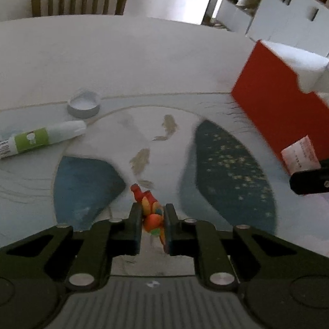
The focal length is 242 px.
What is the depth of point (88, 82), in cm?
30.2
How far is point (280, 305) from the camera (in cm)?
4.6
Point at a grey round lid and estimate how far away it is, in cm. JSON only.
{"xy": [83, 103], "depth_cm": 26.9}
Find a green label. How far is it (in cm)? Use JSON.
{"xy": [24, 143], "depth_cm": 20.9}
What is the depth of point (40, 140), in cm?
21.6
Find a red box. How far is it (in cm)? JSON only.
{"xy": [282, 105], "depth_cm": 26.9}
